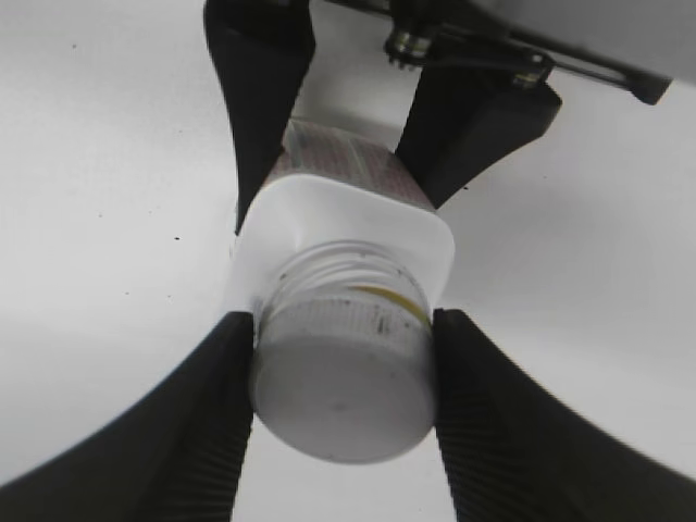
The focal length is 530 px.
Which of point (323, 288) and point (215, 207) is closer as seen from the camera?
point (323, 288)

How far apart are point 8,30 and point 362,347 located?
181mm

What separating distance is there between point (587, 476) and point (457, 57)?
89 mm

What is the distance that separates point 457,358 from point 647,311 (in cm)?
19.7

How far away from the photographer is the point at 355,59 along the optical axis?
0.667 ft

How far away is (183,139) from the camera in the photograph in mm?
208

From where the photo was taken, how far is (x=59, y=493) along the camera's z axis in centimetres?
6.0

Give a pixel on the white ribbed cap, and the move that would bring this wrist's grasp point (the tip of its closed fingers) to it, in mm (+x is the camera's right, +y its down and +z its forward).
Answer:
(343, 390), offset (0, 3, -21)

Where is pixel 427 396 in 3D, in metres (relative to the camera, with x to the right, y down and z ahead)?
(0.014, 0.029, 0.100)

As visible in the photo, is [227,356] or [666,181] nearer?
[227,356]

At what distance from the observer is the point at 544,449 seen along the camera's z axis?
6.9 cm

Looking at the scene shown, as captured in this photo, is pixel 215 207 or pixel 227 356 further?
pixel 215 207

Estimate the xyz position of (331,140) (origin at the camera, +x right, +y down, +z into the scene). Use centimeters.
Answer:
(-0.6, -3.0, 15.8)

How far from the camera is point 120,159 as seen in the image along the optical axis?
0.209 metres

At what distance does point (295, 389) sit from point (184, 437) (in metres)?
0.030

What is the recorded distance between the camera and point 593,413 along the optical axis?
0.899 ft

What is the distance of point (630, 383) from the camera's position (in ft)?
0.879

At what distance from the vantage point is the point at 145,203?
8.50 inches

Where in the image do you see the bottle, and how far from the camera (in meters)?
[336, 234], 0.120 meters
